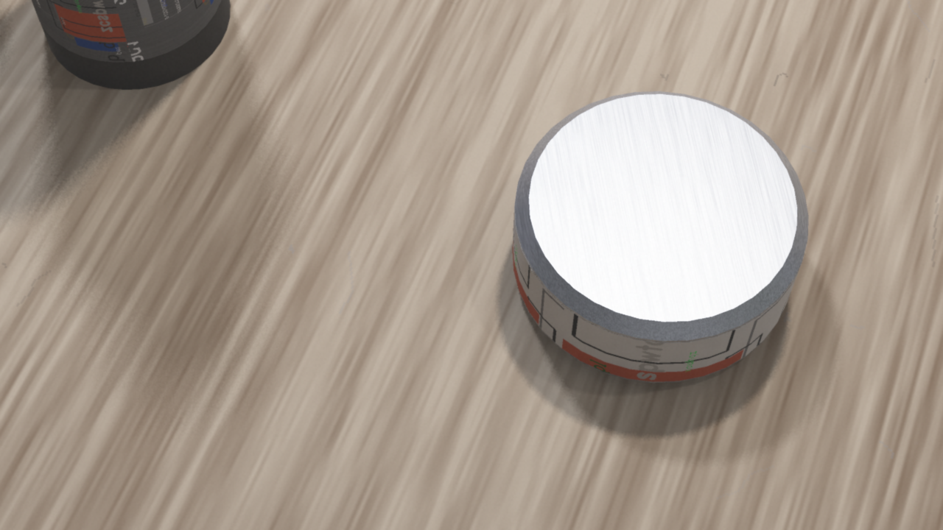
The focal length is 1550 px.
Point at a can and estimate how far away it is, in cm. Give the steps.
Pixel: (657, 235)
Edges: (515, 201), (797, 272)
Span in the image = √((797 − 515)² + (272 − 201)²) = 291 px
True span ≈ 8.2 cm
Distance = focal length × true span ÷ span in the image = 1550 × 8.2 ÷ 291 = 43.7 cm
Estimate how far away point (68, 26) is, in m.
0.485
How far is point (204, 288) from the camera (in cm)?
47.3
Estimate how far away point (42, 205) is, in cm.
48.8
